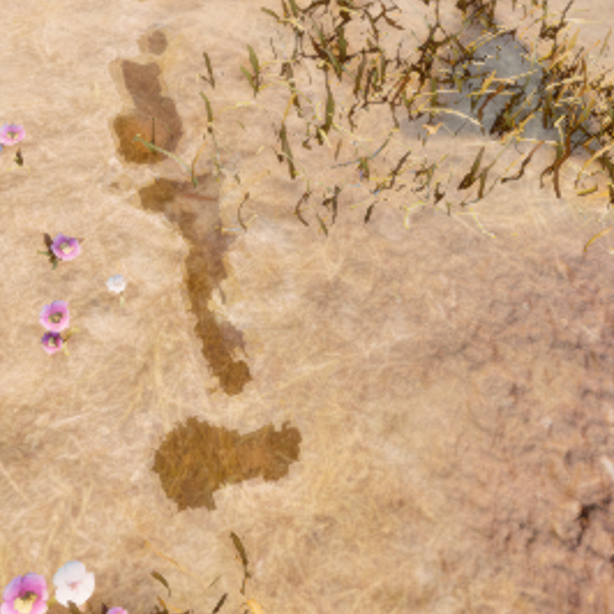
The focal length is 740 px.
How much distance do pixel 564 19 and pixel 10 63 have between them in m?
3.53

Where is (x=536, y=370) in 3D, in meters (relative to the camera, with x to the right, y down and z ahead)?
(1.15, 0.30, 3.87)

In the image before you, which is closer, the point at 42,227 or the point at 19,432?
the point at 19,432

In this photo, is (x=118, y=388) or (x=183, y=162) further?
(x=183, y=162)

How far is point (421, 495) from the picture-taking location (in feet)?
11.3

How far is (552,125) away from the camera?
4.57 meters

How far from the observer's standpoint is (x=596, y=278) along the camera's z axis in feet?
13.7

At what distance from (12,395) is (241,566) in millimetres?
1258

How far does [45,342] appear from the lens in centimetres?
326

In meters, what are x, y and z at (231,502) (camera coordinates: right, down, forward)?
(-0.34, 0.82, 3.28)

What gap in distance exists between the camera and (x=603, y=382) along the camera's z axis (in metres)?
3.89

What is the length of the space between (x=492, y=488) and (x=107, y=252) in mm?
2186

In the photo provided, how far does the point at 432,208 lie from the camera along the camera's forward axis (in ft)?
13.9

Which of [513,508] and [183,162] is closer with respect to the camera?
[513,508]

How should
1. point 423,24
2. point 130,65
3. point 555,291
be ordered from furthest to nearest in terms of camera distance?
1. point 423,24
2. point 130,65
3. point 555,291

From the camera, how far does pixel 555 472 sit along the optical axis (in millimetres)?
3624

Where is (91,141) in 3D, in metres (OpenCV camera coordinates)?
(-1.25, -0.96, 4.11)

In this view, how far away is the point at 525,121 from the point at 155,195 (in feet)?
7.11

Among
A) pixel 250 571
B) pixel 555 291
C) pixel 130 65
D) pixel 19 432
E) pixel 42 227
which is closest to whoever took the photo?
pixel 250 571

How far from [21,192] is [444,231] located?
234 centimetres

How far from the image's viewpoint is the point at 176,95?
168 inches

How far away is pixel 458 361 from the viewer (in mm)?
3819

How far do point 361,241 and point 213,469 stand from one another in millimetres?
1481
